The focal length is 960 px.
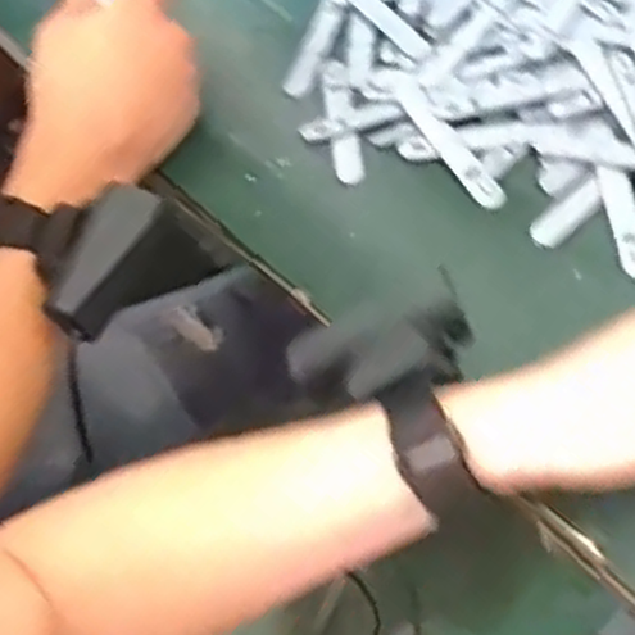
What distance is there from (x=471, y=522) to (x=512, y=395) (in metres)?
0.890

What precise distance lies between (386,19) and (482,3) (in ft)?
0.198

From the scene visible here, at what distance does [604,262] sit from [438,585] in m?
0.818

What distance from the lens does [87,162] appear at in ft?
1.571

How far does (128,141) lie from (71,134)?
0.094ft

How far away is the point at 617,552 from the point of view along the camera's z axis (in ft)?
1.385

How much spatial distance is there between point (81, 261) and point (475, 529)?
868 millimetres

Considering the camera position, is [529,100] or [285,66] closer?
[529,100]

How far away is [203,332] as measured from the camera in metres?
0.732

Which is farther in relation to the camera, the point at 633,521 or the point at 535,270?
the point at 535,270

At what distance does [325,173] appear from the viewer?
0.528 metres

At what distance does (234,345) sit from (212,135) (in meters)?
0.227

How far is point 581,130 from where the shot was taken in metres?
0.511

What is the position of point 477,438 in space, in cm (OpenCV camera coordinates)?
(5.8, 4.3, 34.4)

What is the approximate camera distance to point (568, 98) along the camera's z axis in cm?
51.8

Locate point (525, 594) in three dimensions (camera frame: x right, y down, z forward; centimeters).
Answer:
(24.5, 32.1, 113.4)

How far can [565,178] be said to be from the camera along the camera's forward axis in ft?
1.652

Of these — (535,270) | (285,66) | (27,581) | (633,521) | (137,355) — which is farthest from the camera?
(137,355)

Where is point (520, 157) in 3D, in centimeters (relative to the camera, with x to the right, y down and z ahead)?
(11.2, -8.8, 51.4)

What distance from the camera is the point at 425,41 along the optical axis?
56.6 centimetres

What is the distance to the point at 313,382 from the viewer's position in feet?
1.220

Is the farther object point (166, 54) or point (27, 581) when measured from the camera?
point (166, 54)

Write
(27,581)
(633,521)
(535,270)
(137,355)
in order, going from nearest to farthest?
(27,581) < (633,521) < (535,270) < (137,355)
